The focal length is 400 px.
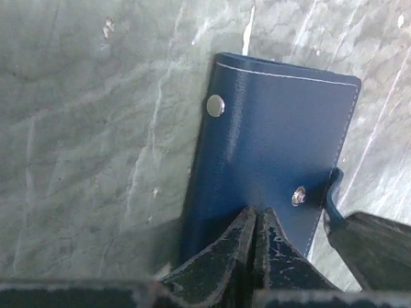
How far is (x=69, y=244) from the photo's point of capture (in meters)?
0.113

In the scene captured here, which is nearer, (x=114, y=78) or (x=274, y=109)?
(x=114, y=78)

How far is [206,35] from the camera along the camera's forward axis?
118 mm

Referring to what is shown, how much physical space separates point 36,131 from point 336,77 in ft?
0.362

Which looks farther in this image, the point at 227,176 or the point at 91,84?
the point at 227,176

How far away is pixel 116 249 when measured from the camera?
0.126 m

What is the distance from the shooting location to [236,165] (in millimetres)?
136

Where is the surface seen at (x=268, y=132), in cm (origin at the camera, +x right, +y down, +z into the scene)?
(2.3, -0.8, 14.2)

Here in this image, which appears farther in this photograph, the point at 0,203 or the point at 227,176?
the point at 227,176

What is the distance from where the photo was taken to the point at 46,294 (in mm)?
36

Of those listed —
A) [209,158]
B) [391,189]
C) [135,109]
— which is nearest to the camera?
[135,109]

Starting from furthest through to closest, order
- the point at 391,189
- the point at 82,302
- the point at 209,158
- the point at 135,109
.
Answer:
1. the point at 391,189
2. the point at 209,158
3. the point at 135,109
4. the point at 82,302

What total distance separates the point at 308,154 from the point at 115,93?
90 mm

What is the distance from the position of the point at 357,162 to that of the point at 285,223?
0.080m

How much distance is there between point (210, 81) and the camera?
12.6 cm

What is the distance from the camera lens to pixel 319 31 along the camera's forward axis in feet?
0.505

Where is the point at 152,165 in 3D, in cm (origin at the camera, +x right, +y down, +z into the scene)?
(-1.5, 0.3, 12.2)

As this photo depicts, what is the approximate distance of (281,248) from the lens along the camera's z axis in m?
0.096

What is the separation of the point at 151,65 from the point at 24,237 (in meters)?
0.053

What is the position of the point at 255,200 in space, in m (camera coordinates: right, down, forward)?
(0.019, 0.018, 0.152)

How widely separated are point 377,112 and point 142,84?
0.160 m

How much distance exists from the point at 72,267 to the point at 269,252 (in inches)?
2.25

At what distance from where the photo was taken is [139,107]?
112 millimetres
